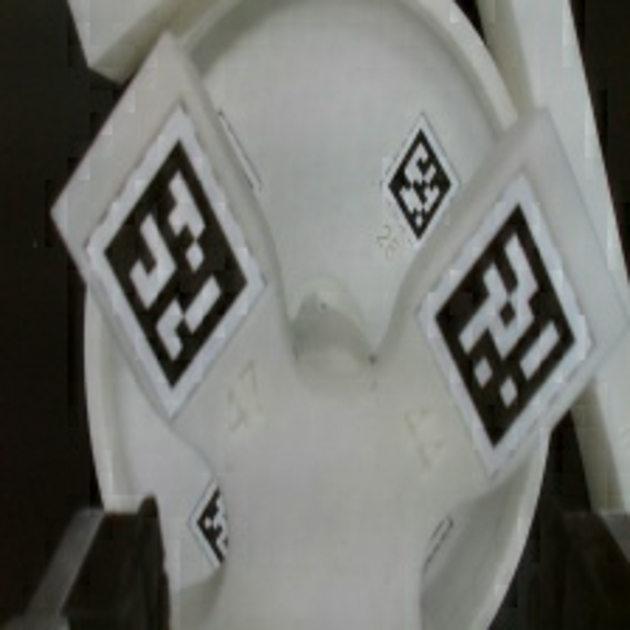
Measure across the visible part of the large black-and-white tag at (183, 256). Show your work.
Actual size: about 2.7 cm
Opposite edges: (106, 292), (239, 231)
Size in pixels = sqrt((239 - 106)^2 + (292 - 231)^2) = 146 px
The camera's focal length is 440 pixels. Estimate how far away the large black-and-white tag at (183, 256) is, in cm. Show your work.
Depth = focal length * actual size / size in pixels = 440 * 2.7 / 146 = 8.1 cm
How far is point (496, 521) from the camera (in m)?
0.209
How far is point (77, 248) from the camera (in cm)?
8.6
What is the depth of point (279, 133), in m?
0.197
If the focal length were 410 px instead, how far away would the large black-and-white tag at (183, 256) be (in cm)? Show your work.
Depth = focal length * actual size / size in pixels = 410 * 2.7 / 146 = 7.6 cm
